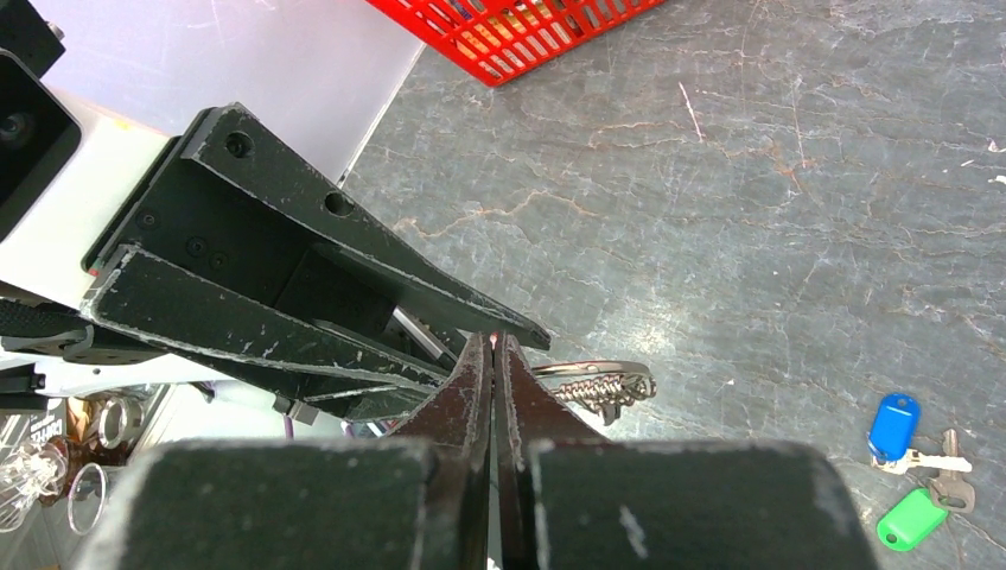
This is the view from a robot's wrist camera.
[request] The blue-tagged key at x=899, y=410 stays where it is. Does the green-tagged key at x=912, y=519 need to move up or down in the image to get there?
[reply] Up
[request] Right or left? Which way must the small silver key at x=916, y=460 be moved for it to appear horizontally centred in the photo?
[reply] Left
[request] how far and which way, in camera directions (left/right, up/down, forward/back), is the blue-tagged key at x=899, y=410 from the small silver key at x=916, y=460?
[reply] Left 0.4 cm / up 3.2 cm / forward 0.9 cm
